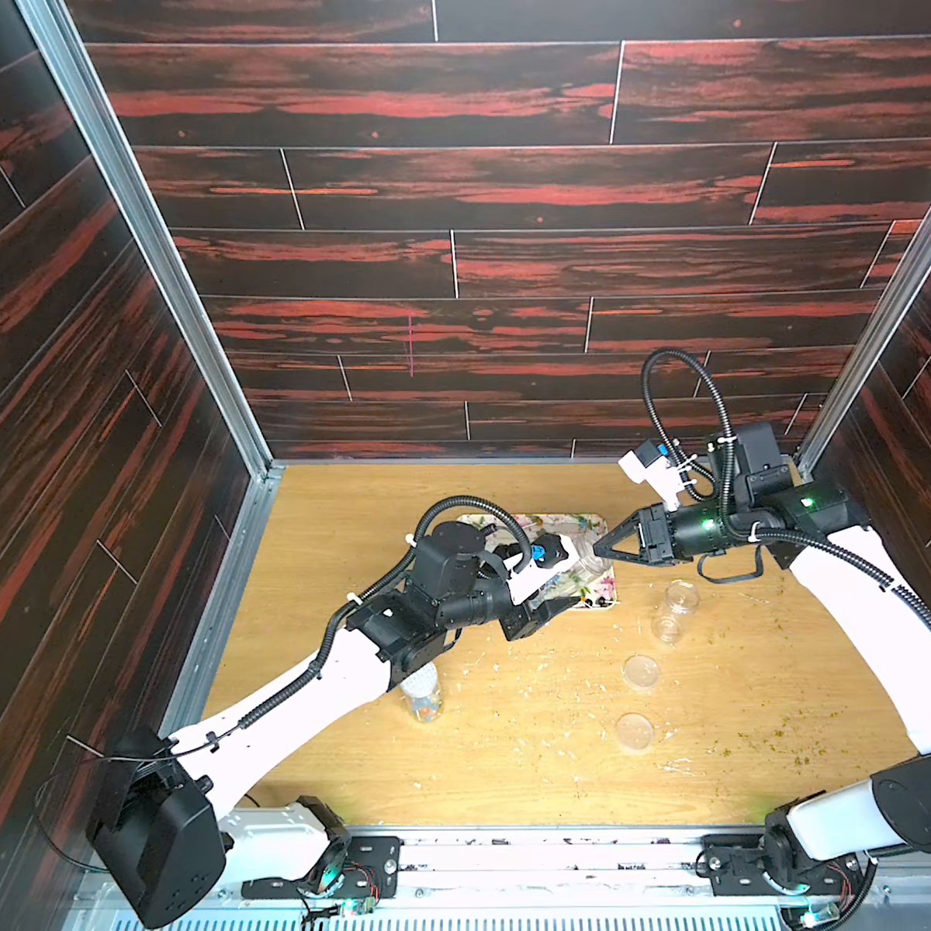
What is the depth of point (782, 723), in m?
0.876
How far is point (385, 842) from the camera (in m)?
0.763
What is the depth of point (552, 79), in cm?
71.3
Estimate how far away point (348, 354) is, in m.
1.029
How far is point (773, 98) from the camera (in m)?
0.732
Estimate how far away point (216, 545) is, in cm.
109.1
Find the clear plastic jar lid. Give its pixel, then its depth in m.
(642, 673), 0.924 m
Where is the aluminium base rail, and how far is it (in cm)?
(483, 879), 75.0 cm
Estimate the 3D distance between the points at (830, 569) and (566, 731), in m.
0.516
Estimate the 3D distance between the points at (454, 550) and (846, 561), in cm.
35.0
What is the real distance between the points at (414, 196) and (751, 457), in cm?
60.6
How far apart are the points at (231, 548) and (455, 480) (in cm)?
46.7
